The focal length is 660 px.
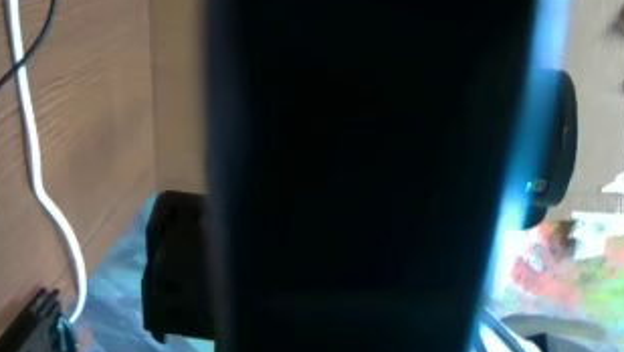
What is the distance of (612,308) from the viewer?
3.771ft

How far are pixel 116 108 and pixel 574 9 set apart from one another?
2.194ft

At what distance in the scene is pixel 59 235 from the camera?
0.71 metres

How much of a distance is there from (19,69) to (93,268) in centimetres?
31.3

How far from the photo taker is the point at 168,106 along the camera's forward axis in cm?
103.8

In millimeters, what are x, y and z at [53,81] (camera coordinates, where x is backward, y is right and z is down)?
(-665, -267, -97)

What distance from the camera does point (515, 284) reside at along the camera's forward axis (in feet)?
3.76

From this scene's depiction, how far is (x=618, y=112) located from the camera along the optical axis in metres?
1.01

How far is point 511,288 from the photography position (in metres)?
1.15

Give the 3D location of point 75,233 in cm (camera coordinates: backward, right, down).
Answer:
(-75.3, -27.2, 6.5)

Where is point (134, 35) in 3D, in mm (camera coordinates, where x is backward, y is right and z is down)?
(-896, -248, -196)

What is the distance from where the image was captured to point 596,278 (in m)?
1.13

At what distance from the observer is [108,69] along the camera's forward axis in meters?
0.81

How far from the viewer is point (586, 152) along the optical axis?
3.411ft

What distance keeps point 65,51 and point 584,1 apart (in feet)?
2.37
